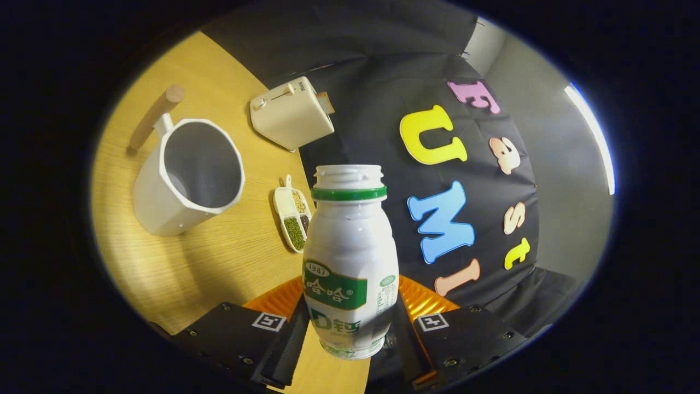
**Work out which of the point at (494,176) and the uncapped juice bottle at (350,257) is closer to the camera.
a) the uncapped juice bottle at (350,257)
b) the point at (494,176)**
a)

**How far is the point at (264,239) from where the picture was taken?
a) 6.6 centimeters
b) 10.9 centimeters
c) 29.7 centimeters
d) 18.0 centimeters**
c)

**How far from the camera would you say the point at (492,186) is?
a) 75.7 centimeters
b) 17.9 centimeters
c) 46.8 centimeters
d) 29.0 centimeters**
a)

